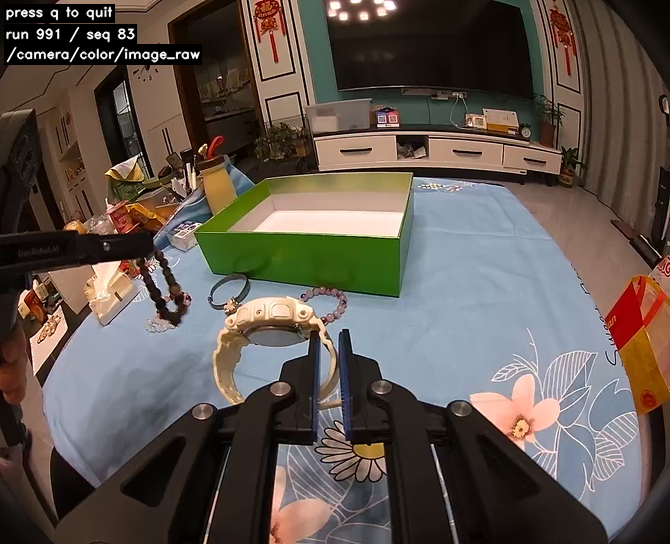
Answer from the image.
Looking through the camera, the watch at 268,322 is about 11.6 centimeters away.
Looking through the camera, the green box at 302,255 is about 27.6 centimeters away.
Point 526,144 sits 135.7 centimeters from the camera.
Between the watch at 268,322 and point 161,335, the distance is 24.9 centimeters.
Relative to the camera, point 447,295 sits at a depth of 26.0 centimeters.
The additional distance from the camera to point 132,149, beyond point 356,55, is 124.7 centimeters.
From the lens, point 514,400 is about 15.1 centimeters away.
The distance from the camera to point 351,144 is 171.0 centimeters.
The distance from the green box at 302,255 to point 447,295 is 16.4 centimeters.
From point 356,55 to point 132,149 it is 345.9 centimeters.
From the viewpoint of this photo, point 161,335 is 27.0 centimeters away.
